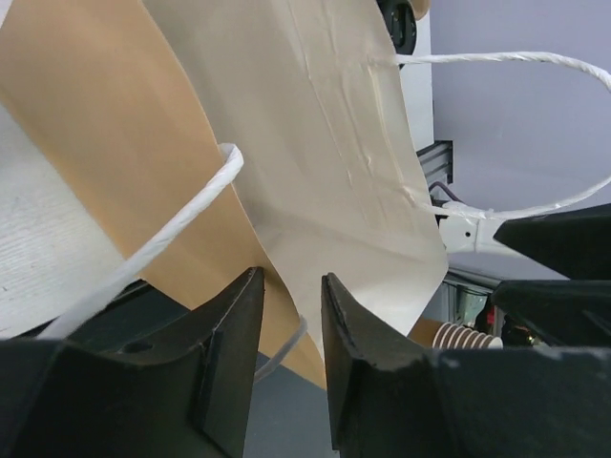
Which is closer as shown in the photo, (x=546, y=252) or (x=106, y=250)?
(x=546, y=252)

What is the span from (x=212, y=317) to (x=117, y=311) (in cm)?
32.5

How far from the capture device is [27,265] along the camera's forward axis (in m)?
0.309

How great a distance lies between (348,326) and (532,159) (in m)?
0.746

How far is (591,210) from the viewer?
0.217m

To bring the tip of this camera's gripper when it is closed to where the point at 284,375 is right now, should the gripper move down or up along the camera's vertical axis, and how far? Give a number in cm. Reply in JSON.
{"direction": "down", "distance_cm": 18.3}

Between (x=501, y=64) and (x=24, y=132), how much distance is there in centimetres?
71.8

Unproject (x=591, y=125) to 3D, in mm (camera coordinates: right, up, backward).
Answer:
(470, 176, -605)

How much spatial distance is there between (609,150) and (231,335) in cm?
74.3

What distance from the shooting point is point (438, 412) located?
1.22 inches

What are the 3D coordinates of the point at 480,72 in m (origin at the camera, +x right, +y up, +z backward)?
(0.329, 0.299, -0.690)

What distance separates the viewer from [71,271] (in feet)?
1.092

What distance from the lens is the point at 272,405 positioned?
1.700 feet

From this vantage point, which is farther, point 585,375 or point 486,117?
point 486,117

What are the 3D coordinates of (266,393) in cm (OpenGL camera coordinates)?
(-5.0, -21.8, -50.8)

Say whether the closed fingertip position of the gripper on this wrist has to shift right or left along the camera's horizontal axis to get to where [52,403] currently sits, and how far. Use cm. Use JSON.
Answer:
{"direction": "left", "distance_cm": 1.6}

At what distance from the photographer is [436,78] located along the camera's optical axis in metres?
0.752

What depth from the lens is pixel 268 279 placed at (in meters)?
0.149

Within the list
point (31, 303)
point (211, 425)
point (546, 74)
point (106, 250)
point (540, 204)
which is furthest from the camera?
point (540, 204)

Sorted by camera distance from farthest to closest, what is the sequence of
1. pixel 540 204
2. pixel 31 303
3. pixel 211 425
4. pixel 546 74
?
pixel 540 204, pixel 546 74, pixel 31 303, pixel 211 425

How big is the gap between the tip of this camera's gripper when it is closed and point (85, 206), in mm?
257

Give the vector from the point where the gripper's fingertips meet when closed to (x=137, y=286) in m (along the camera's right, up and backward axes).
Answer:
(-0.163, -0.037, -0.230)

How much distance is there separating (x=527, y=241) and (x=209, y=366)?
0.227m

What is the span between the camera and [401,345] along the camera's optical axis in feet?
0.249

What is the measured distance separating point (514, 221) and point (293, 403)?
0.431m

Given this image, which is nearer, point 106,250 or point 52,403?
point 52,403

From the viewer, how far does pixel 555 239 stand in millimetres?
224
